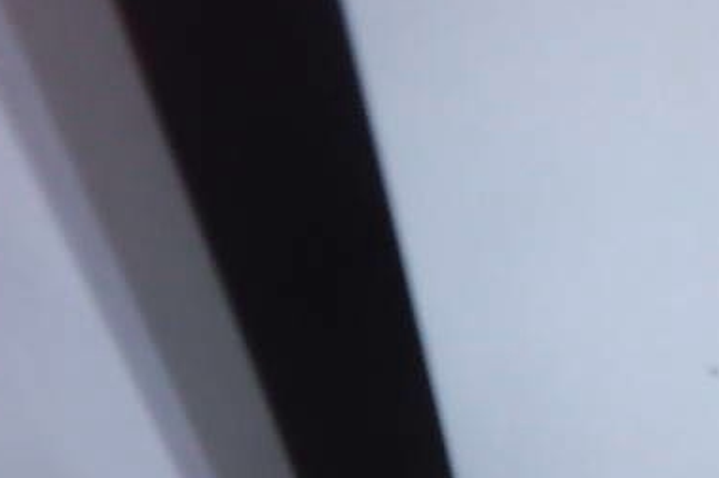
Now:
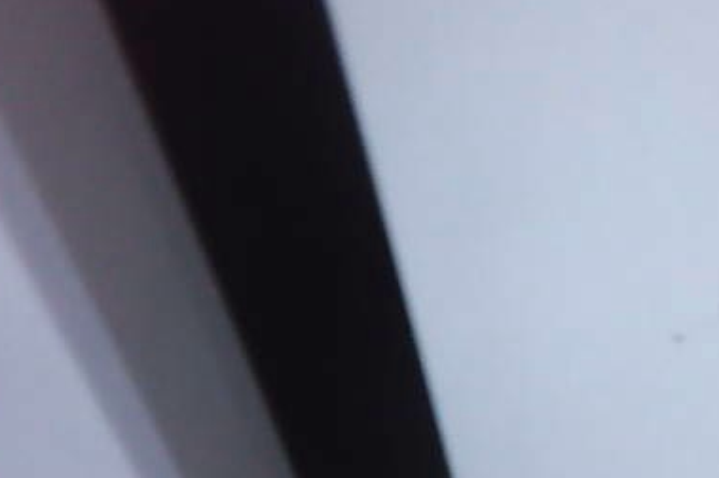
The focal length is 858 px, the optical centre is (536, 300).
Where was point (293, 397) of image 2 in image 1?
moved
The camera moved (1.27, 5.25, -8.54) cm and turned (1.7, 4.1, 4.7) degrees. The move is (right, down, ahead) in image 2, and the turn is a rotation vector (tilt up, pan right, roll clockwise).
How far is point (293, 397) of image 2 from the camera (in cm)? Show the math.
Match in image 1: it moved, so can't triangulate
Depth by eye ≈ 8.9 cm
